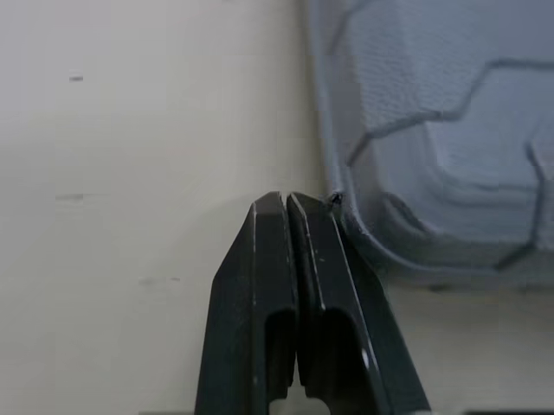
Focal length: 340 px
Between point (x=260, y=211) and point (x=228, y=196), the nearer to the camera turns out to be point (x=260, y=211).
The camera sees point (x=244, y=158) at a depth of 4.5 in.
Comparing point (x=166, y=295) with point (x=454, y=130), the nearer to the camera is point (x=454, y=130).
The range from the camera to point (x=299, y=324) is 2.4 in.
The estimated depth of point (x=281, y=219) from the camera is 2.8 in.
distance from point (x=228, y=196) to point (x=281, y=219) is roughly 1.6 in
